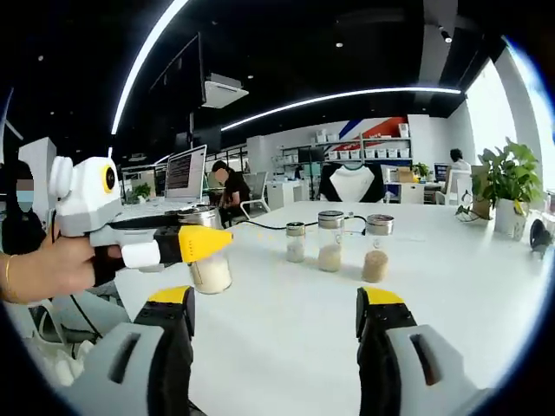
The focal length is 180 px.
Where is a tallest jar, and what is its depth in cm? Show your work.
Location: (330, 220)
Endpoints: (319, 241), (342, 241)
Span in the image = 342 − 319 = 23 px
Physical span ≈ 4.6 cm
Depth = focal length × physical span ÷ span in the image = 180 × 4.6 ÷ 23 = 36.0 cm
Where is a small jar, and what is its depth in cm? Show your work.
Location: (296, 229)
Endpoints: (295, 222), (295, 262)
Span in the image = 262 − 222 = 40 px
Physical span ≈ 9.5 cm
Depth = focal length × physical span ÷ span in the image = 180 × 9.5 ÷ 40 = 42.8 cm
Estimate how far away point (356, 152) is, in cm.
442.8
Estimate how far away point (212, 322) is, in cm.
22.9
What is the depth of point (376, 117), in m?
4.007
